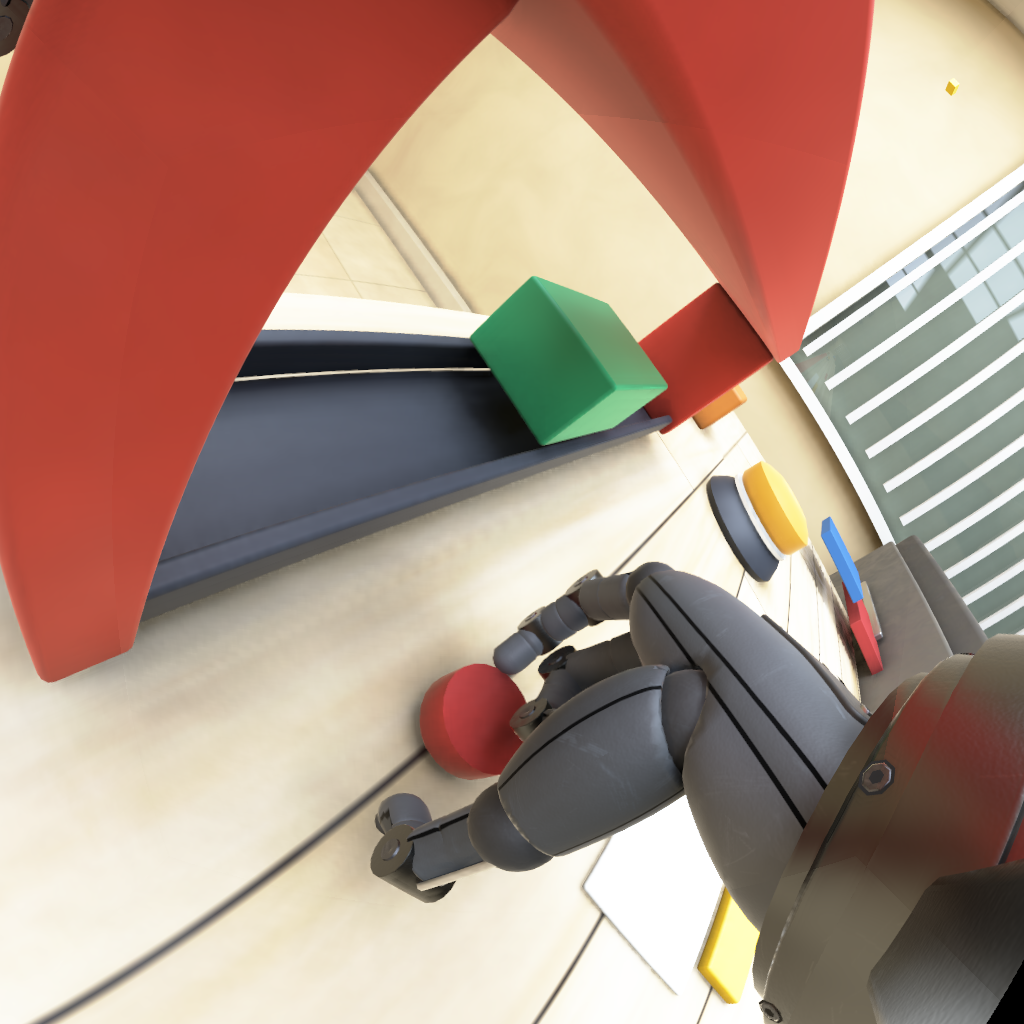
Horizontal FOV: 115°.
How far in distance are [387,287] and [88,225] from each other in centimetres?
200.3

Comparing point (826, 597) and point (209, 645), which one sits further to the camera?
point (826, 597)

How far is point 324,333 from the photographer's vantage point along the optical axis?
0.15 m

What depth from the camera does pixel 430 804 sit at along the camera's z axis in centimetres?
13.5

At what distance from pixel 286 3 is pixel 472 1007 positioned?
0.19 metres

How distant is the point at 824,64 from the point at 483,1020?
0.679 feet

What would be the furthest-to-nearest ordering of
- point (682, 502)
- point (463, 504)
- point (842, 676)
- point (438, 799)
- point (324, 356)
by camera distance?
point (842, 676) → point (682, 502) → point (463, 504) → point (324, 356) → point (438, 799)

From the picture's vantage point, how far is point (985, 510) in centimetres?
111.6

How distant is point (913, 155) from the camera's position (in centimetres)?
99.0

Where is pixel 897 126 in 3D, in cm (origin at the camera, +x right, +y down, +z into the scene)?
(127.0, -127.0, 98.1)

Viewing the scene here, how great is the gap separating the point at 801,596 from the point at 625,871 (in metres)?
0.62

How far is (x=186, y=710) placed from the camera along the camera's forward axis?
3.98 inches

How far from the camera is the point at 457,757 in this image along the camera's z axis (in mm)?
133

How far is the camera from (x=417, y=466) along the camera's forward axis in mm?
183

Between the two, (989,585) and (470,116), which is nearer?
(989,585)

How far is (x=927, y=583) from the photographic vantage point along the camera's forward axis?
90.5 centimetres

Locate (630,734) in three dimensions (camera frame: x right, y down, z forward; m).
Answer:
(0.018, 0.034, 0.071)

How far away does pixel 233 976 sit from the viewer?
6.9 centimetres

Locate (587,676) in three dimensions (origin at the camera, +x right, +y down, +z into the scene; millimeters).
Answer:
(21, 47, 138)

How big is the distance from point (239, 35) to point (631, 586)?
4.80 inches

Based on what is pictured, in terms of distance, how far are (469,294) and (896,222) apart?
1.64 meters

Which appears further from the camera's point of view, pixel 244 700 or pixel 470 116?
pixel 470 116

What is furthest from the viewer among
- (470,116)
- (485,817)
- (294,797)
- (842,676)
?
(470,116)
